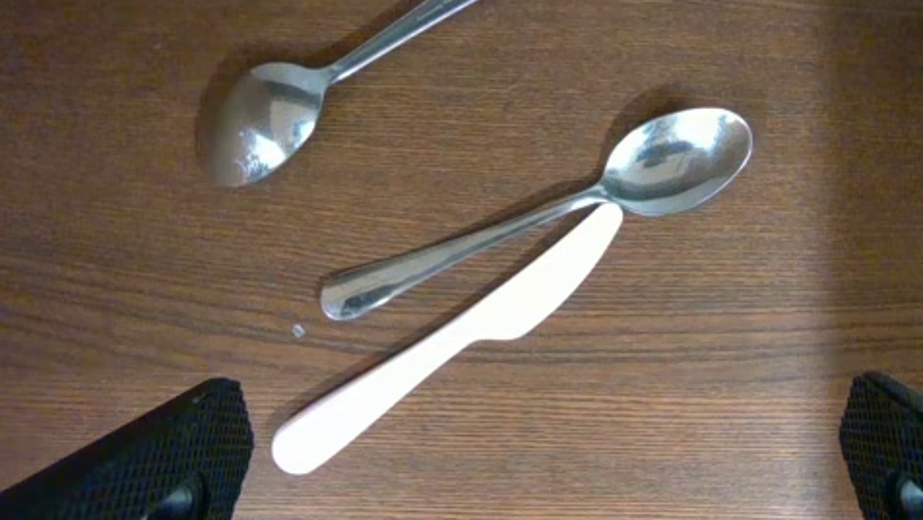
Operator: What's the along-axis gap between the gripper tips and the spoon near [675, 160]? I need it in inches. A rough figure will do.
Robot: 7
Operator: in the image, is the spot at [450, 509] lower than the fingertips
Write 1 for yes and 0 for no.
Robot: 1
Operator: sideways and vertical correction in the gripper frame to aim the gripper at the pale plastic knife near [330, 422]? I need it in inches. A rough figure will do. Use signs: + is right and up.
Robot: [-4, -5]
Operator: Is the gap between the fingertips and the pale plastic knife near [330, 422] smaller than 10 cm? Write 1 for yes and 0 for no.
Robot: 0
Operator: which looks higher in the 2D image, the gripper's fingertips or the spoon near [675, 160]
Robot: the spoon near [675, 160]
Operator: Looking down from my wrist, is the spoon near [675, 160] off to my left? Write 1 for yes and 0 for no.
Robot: 0
